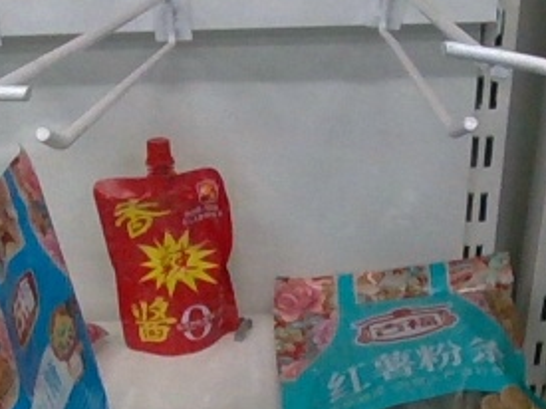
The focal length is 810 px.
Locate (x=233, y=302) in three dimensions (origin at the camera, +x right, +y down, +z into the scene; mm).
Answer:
(-33, 82, 659)

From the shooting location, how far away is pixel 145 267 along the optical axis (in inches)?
24.50

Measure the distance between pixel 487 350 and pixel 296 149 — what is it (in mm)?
219

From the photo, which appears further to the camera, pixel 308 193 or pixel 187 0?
pixel 308 193

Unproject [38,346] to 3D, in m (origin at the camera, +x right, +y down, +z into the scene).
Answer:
(-0.119, 0.073, 0.408)

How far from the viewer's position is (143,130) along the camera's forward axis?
63.6cm

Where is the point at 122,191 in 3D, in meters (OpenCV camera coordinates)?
(-0.110, -0.008, 0.597)

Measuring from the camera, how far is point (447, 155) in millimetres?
650

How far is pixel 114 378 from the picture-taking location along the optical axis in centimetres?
62.3

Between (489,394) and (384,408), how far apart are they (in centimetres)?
6.8

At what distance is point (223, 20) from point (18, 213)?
229 mm

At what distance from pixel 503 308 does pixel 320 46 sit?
0.25 meters

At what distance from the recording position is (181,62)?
24.21 inches

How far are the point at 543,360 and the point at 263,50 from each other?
388 millimetres

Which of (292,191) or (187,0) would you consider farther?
(292,191)

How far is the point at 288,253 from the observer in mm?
680

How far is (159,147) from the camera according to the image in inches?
23.12

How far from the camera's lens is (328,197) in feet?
2.17

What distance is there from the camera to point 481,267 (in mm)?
667

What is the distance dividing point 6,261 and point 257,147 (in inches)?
11.22

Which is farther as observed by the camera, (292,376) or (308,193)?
(308,193)
